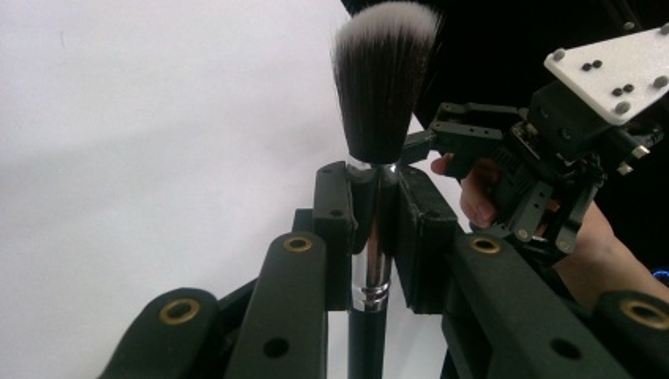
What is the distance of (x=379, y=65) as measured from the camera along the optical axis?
0.276 ft

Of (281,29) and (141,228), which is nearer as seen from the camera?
(141,228)

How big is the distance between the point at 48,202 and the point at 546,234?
0.254 meters

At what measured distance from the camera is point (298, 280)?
0.208 ft

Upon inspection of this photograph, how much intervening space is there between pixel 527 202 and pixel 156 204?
0.207 meters

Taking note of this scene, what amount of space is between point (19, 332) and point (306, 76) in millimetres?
280

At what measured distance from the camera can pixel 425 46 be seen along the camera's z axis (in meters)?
0.084

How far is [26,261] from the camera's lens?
130 mm

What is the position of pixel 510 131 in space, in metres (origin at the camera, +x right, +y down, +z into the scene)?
(0.119, -0.039, 0.231)

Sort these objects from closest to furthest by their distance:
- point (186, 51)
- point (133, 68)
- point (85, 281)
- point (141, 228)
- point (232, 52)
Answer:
point (85, 281), point (141, 228), point (133, 68), point (186, 51), point (232, 52)

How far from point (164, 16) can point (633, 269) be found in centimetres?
41.2

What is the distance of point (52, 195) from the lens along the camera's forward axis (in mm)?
145

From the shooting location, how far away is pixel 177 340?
0.172ft

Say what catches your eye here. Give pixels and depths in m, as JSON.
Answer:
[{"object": "brush", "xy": [379, 103], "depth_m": 0.088}]

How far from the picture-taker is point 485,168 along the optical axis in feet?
0.851

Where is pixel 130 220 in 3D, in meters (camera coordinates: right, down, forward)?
(-0.098, 0.015, 0.163)

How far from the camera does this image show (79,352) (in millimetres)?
130

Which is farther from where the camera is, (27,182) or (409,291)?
(27,182)
